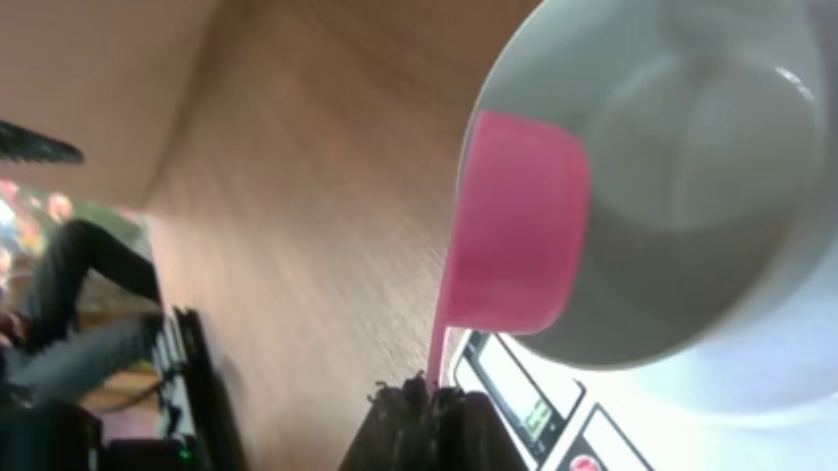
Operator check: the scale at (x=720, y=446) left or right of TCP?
right
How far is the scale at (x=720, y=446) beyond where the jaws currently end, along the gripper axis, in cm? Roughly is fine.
about 7 centimeters
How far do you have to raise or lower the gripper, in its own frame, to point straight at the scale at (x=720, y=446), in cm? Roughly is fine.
8 centimeters down
